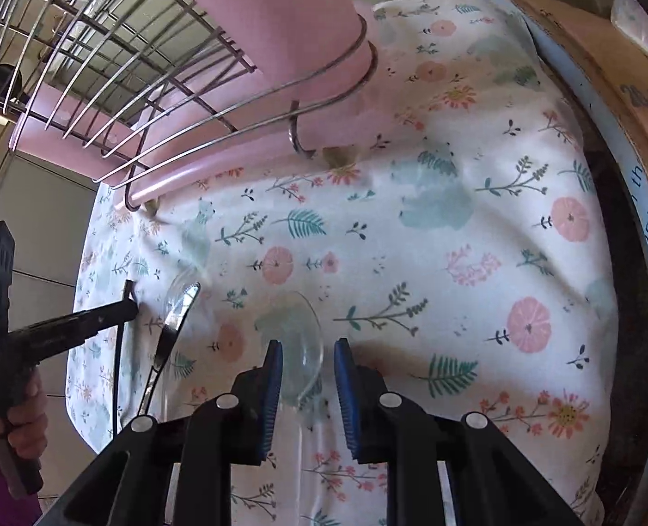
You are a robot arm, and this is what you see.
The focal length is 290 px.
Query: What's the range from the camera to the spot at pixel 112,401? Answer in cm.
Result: 18.3 centimetres.
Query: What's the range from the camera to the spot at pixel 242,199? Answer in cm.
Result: 18.2 centimetres.
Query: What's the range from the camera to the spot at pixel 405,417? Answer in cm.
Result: 7.0 centimetres.
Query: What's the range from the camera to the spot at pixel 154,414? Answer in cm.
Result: 16.7 centimetres.
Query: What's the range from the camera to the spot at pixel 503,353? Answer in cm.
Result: 9.8 centimetres.
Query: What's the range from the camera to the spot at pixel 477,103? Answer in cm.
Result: 12.3 centimetres.
